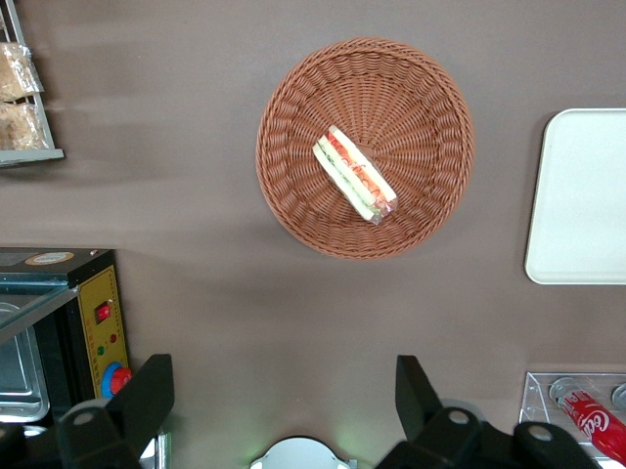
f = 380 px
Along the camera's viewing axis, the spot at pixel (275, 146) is 53.4 centimetres out.
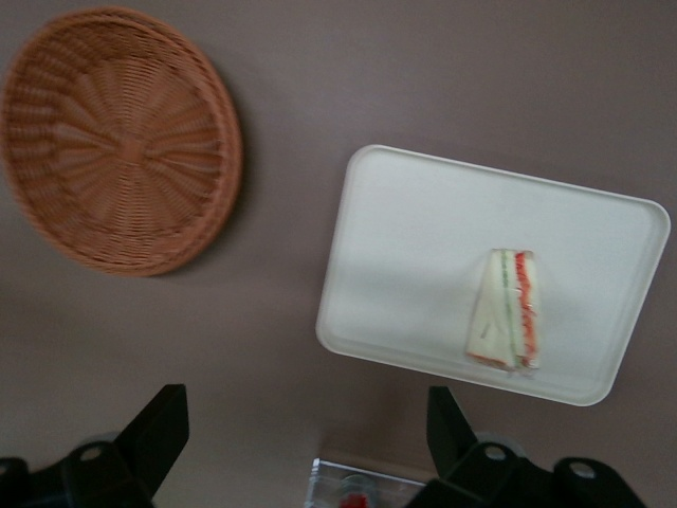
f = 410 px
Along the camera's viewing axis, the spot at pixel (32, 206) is 49.4 centimetres out.
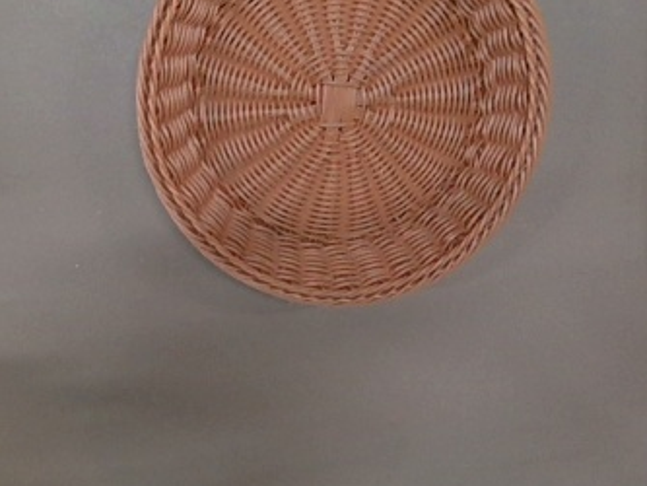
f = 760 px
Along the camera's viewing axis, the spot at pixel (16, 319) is 61.8 centimetres out.
